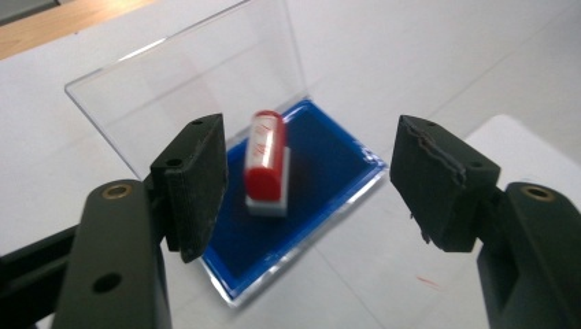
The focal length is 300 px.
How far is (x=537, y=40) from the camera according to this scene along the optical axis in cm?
30.3

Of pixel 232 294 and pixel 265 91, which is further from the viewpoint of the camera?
pixel 265 91

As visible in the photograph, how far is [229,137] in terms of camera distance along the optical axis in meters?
0.239

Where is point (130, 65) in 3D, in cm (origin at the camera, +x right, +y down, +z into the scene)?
(-13.4, -8.4, 24.8)

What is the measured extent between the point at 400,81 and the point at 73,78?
301 mm

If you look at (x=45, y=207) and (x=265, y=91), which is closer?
(x=45, y=207)

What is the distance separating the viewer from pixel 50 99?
0.258 metres

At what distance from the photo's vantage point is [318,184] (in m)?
0.203

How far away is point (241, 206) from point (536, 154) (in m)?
0.229

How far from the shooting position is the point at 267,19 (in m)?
0.300

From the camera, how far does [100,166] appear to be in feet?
0.736

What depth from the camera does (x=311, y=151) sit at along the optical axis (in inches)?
8.50

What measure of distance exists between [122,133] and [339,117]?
178 millimetres

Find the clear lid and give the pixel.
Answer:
[199,82]

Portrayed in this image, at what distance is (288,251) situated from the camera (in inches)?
7.03

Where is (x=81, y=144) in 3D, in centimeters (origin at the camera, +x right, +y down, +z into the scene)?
(-16.6, -1.6, 23.4)

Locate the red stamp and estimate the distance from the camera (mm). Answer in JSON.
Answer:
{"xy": [266, 161], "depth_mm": 167}

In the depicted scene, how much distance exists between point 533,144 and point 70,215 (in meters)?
0.351

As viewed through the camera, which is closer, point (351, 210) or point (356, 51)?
point (351, 210)
